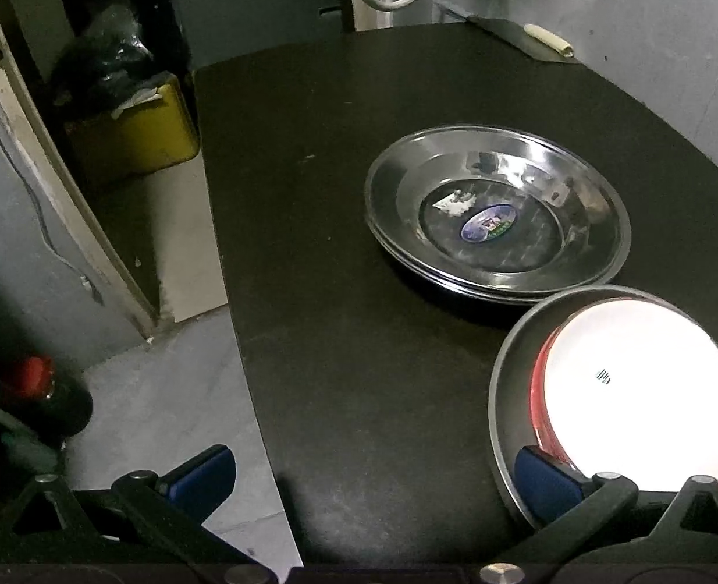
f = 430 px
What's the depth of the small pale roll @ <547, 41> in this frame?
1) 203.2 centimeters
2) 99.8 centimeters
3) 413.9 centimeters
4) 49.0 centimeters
4

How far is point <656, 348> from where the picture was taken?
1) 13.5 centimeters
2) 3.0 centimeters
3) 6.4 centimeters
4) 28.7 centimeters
1

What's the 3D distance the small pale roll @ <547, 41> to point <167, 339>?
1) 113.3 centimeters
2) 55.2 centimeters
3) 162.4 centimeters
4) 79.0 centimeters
1

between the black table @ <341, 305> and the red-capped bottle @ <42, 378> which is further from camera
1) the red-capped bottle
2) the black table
1

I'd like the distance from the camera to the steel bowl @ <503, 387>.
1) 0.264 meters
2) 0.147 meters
2

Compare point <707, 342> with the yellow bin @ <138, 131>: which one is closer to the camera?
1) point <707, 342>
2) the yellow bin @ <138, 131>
1

